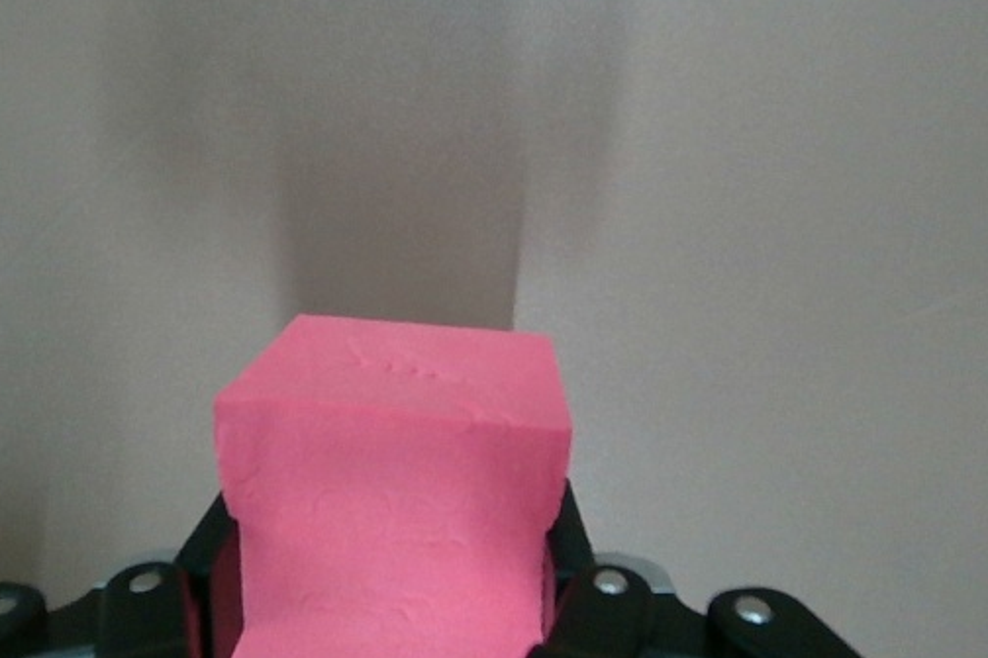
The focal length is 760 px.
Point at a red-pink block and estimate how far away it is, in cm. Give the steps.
Pixel: (393, 455)
Edge pixels: (236, 515), (555, 515)
Span in the image = 555 − 236 = 319 px
True span ≈ 5.5 cm
Distance = focal length × true span / span in the image = 760 × 5.5 / 319 = 13.1 cm
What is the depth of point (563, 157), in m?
0.22
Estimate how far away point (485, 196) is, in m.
0.22
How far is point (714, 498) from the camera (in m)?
0.24
